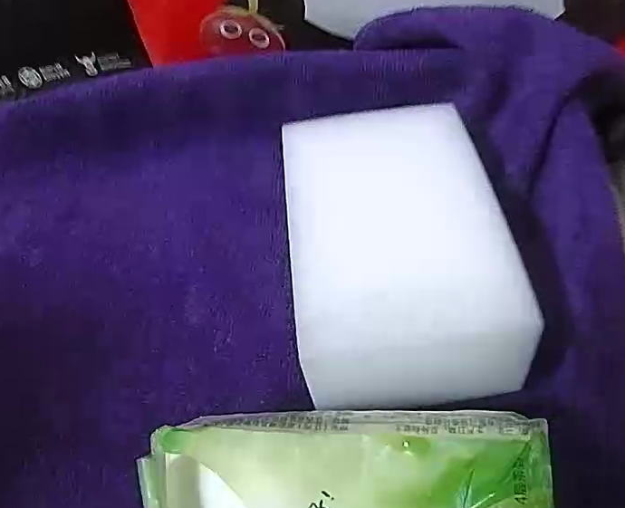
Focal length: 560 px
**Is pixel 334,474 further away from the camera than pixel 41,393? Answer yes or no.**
No

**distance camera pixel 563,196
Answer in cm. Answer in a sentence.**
The distance from the camera to pixel 563,196 is 13.4 cm.

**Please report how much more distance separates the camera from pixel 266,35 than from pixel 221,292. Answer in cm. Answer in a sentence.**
The depth gap between pixel 221,292 and the farther pixel 266,35 is 3.6 cm.

